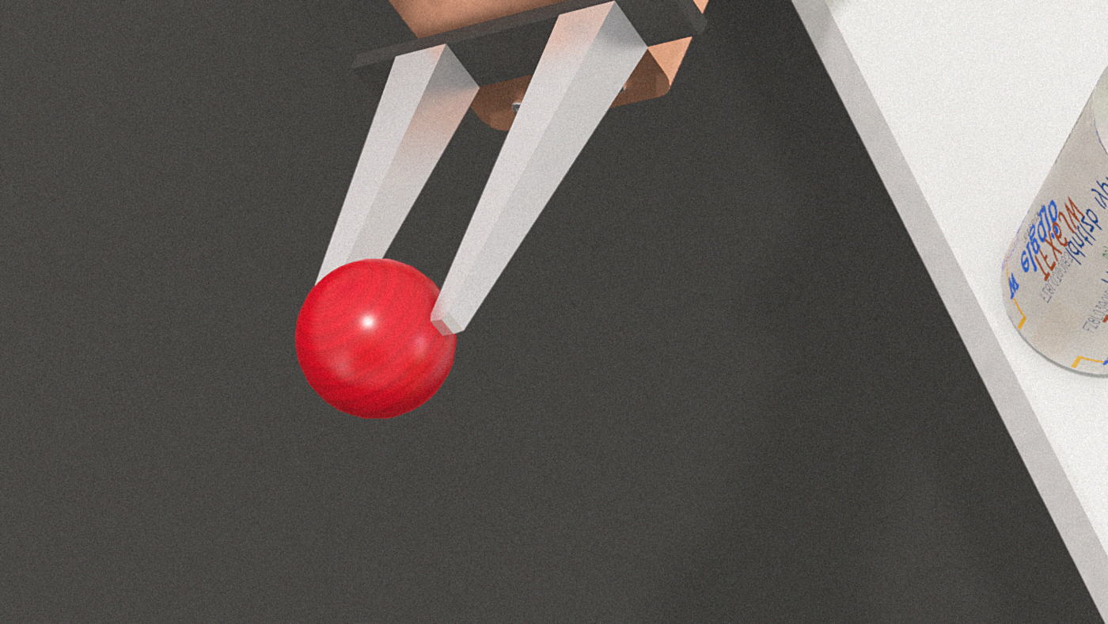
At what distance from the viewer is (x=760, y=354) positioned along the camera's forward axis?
1.58m

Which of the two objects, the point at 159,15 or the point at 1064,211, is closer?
the point at 1064,211

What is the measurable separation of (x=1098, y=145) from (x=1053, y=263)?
0.06 meters

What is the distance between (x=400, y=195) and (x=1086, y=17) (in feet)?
1.27

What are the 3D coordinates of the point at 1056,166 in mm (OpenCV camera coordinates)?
(166, -48, 853)

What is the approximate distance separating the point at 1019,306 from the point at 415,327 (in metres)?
0.34

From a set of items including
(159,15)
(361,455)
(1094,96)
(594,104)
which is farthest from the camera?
(159,15)

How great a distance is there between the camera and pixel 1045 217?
86.0 centimetres

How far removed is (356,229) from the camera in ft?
2.20

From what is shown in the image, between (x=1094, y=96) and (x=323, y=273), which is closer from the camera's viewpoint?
(x=323, y=273)

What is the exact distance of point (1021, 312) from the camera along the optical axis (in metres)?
0.90

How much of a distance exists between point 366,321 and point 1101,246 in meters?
0.31

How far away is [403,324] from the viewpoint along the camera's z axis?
0.62 m

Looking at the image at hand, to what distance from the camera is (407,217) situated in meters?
1.60

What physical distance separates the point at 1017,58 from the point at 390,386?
0.42m

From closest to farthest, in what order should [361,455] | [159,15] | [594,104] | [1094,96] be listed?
1. [594,104]
2. [1094,96]
3. [361,455]
4. [159,15]

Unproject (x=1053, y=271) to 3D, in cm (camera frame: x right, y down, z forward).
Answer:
(16.8, -1.4, 86.5)

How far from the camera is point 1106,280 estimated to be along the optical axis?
2.778ft

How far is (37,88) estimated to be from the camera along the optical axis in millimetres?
1612

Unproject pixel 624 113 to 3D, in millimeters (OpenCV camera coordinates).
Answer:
(45, -127, 1650)

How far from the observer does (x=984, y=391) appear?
158.4cm

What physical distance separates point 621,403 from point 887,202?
0.751ft

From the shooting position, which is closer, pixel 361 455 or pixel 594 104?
pixel 594 104
